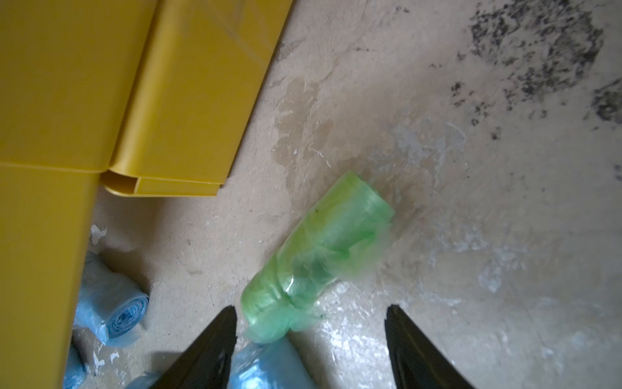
Check whether the spot at (97, 171) lies at a greater depth than the spot at (438, 342).
A: No B: Yes
=> A
Of the spot at (414, 46) and the spot at (536, 322), which sits deeper in the scene?
A: the spot at (536, 322) B: the spot at (414, 46)
=> B
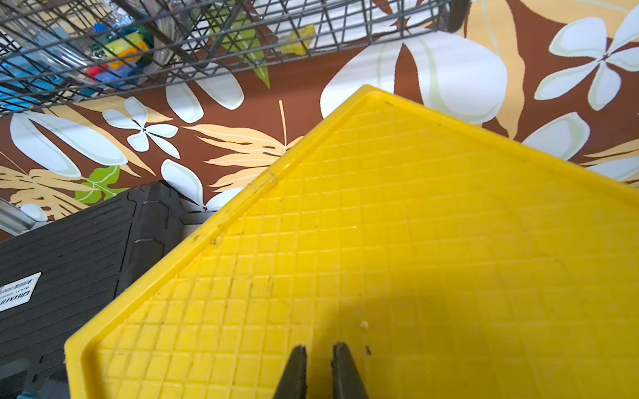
Check whether the spot at (15, 295) lies at a greater depth than the spot at (344, 204).
A: No B: Yes
=> B
Of the spot at (437, 358) and the spot at (623, 29), which sits deeper in the scene?
A: the spot at (623, 29) B: the spot at (437, 358)
=> A
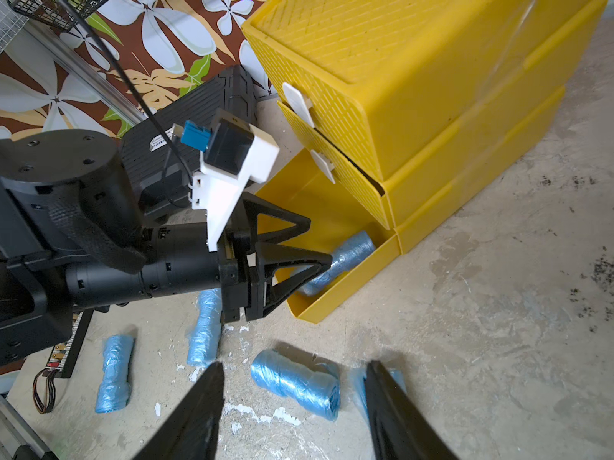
Check whether the spot at (108, 145) lies at a greater depth than the spot at (445, 189).
A: No B: Yes
=> A
Of the spot at (566, 366) and the spot at (170, 38), which sits deeper in the scene?
A: the spot at (170, 38) B: the spot at (566, 366)
=> A
